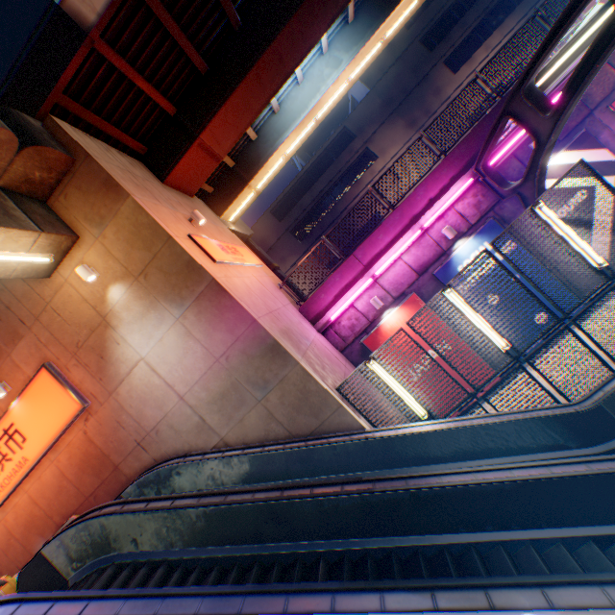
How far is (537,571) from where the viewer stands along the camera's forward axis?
445 centimetres

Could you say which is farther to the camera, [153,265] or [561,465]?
[153,265]

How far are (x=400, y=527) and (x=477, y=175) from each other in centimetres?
1042

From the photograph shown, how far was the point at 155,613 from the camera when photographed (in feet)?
12.5

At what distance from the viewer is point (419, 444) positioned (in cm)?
693

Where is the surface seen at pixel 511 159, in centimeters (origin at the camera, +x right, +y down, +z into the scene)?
(679, -490, 1022)

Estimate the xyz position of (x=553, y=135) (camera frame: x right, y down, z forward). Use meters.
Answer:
(5.17, -3.60, 6.45)

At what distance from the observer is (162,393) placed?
830 cm

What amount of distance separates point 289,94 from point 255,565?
722 inches

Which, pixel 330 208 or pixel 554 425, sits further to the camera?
pixel 330 208

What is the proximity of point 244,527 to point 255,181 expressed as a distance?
15518mm

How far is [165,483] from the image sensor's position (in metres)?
8.01

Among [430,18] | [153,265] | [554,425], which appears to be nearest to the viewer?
[554,425]

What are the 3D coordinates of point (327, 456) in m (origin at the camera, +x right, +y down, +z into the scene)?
(0.47, 3.54, 7.28)

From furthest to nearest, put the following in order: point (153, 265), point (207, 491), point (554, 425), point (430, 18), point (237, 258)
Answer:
1. point (430, 18)
2. point (237, 258)
3. point (153, 265)
4. point (554, 425)
5. point (207, 491)

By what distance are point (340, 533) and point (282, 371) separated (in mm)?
3560

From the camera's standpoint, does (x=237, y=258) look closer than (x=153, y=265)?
No

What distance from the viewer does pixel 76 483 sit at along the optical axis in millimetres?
9047

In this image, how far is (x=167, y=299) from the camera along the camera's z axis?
7992 mm

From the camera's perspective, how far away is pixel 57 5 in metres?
7.64

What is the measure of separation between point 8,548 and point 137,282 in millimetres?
9796

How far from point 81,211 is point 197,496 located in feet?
24.8

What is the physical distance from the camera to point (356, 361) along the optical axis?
38.5 feet
